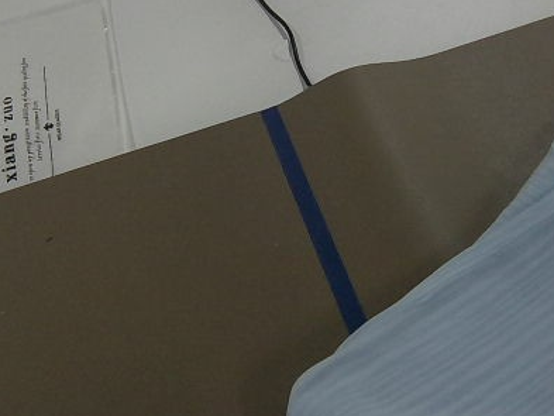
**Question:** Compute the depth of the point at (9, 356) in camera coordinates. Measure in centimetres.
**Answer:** Roughly 31.9 centimetres from the viewpoint.

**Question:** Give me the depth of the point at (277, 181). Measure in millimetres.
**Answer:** That's 350 millimetres.

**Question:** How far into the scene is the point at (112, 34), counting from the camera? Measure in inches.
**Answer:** The camera is 22.0 inches from the point at (112, 34).

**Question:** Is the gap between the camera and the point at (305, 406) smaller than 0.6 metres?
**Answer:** yes

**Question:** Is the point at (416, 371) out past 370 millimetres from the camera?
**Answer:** no

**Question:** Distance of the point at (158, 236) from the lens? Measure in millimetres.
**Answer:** Looks like 342 millimetres.

